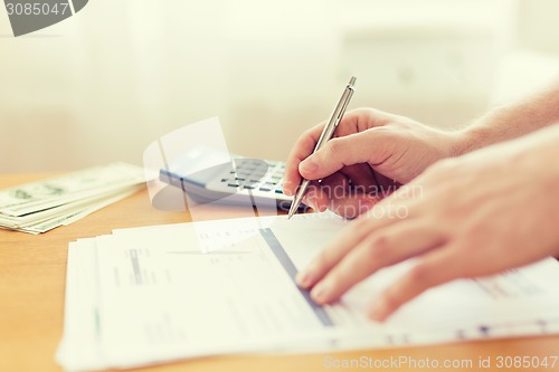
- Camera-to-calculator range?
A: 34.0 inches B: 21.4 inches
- A: 34.0 inches
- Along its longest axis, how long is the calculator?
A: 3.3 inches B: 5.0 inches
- B: 5.0 inches
